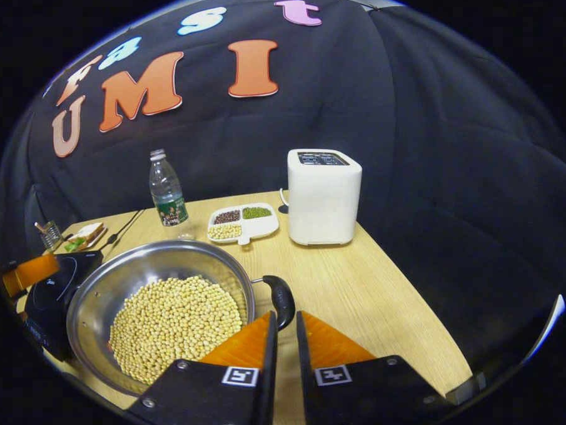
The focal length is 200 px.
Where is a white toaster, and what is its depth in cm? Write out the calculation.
Location: (323, 197)
Endpoints: (288, 197), (359, 197)
Size in pixels = 359 - 288 = 71 px
Physical size ~ 11.3 cm
Depth = focal length * physical size / size in pixels = 200 * 11.3 / 71 = 31.8 cm
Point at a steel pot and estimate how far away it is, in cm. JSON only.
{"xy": [157, 263], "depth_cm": 25.8}
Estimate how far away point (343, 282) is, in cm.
28.1
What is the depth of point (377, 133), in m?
0.613
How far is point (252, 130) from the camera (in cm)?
57.7
